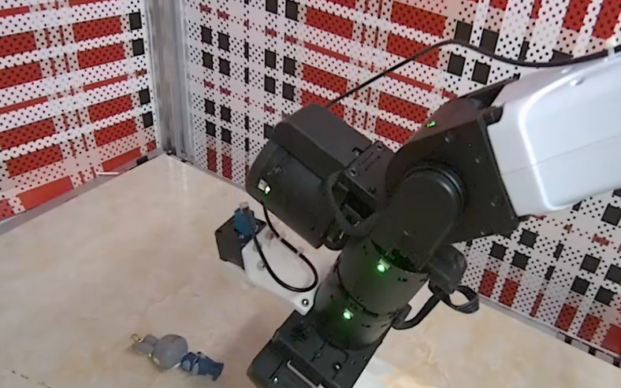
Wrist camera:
The range from the camera to the spot at pixel x=24, y=379 is 0.502 m.
The camera is separated from the spot at pixel x=193, y=286 by 0.612 m.
The depth of the spot at pixel x=180, y=288 is 0.608 m.
